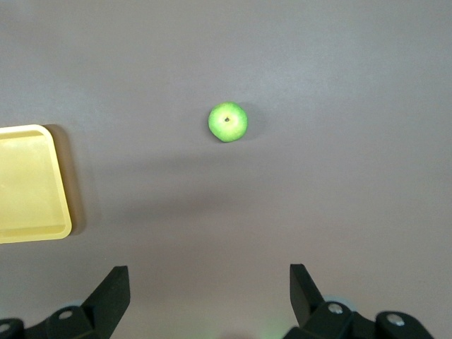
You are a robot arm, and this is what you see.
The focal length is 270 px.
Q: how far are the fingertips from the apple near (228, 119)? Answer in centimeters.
38.4
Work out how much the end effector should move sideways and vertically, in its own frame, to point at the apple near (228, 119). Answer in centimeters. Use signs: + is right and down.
[1.6, -11.4]
